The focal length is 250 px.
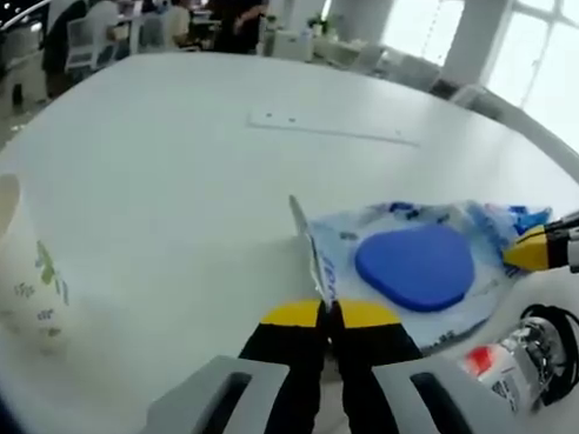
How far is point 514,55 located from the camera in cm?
128.6

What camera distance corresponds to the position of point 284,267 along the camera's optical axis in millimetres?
163

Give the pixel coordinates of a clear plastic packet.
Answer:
[418, 267]

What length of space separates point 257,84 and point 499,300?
525mm

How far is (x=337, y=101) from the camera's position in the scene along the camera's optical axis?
45.7cm

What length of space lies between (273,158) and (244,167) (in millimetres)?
38

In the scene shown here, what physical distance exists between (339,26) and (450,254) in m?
6.135

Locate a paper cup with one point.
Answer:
(7, 258)

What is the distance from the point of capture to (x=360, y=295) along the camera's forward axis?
5.77 inches

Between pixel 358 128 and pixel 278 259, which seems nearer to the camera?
pixel 278 259

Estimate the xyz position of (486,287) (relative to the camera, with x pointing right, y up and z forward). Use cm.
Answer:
(15.4, -6.3, 14.9)

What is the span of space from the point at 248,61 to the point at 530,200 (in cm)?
81.4

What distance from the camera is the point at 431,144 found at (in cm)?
39.3

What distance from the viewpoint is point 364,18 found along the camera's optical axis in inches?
141.18

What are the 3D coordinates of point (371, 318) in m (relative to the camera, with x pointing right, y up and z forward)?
(0.031, -0.042, 0.091)

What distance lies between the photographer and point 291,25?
161.60 inches

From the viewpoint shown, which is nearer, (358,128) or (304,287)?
(304,287)

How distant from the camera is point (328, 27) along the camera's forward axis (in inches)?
100.52

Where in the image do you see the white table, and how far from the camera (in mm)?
(175, 166), 220 mm

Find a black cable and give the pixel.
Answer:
(565, 329)

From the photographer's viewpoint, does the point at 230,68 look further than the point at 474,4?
No
